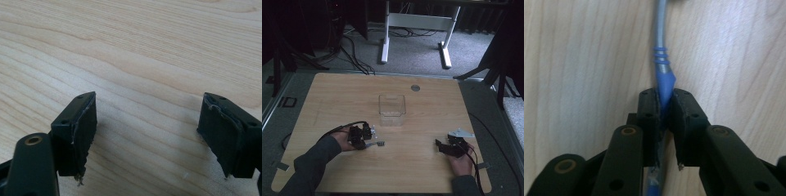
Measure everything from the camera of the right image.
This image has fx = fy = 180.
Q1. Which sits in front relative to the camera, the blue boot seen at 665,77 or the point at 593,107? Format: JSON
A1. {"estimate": "blue boot seen at 665,77"}

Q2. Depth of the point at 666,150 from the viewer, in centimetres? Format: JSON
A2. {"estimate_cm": 10.0}

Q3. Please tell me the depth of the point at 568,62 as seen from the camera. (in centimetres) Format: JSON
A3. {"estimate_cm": 10.4}

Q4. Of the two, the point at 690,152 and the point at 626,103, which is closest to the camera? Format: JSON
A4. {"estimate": "point at 690,152"}

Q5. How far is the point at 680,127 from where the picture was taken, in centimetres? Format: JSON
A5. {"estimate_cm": 8.0}

